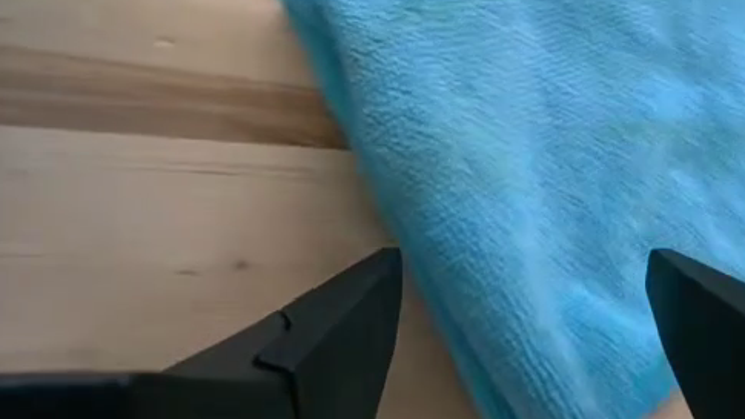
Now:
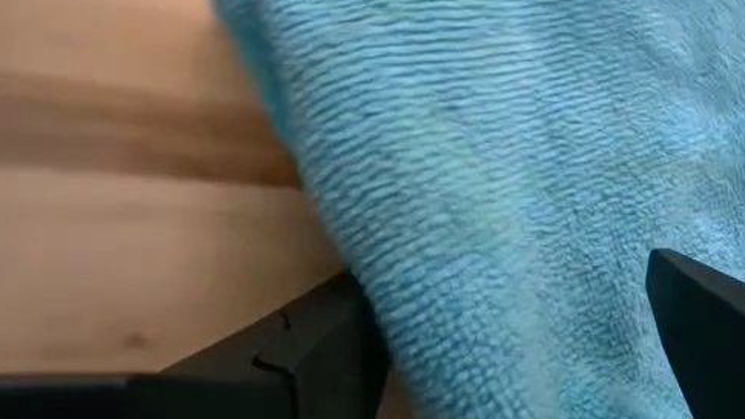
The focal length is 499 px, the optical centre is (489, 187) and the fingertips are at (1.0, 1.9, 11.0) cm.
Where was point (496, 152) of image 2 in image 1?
[503, 119]
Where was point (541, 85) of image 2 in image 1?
[539, 64]
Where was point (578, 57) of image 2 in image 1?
[569, 40]
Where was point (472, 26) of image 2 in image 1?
[484, 22]
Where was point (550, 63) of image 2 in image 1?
[546, 46]
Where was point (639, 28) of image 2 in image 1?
[621, 15]
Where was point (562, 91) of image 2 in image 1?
[557, 68]
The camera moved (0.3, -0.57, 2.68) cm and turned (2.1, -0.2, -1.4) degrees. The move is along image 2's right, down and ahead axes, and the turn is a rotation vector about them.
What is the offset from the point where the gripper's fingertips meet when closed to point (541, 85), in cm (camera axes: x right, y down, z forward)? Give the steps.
Match in image 1: (539, 64)
Lens distortion: small
Corrected for the turn = (539, 64) rotated by (-2.1, 0.2, 1.4) degrees = (543, 84)
Shift in x = 543 − 541 = 2 px, too small to triangulate
Depth by eye ≈ 10.8 cm
Right of the camera = (x − centre x) × depth ÷ focal length = (541 − 489) × 10.8 ÷ 499 = 1.1 cm
Down from the camera = (y − centre y) × depth ÷ focal length = (85 − 187) × 10.8 ÷ 499 = -2.2 cm
Offset = (right, down, depth) − fingertips = (1.1, -2.2, 10.8) − (1.0, 1.9, 11.0) = (0.1, -4.1, -0.2) cm
Between the fingers? no
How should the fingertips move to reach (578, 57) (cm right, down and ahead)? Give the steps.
Match in image 1: (569, 40)
Lens distortion: small
Corrected for the turn = (569, 40) rotated by (-2.1, 0.2, 1.4) degrees = (573, 62)
Shift in x = 573 − 578 = -5 px, too small to triangulate
Depth by eye ≈ 11.4 cm
Right of the camera = (x − centre x) × depth ÷ focal length = (578 − 489) × 11.4 ÷ 499 = 2.0 cm
Down from the camera = (y − centre y) × depth ÷ focal length = (57 − 187) × 11.4 ÷ 499 = -3.0 cm
Offset = (right, down, depth) − fingertips = (2.0, -3.0, 11.4) − (1.0, 1.9, 11.0) = (1.0, -4.9, 0.4) cm
Between the fingers? no
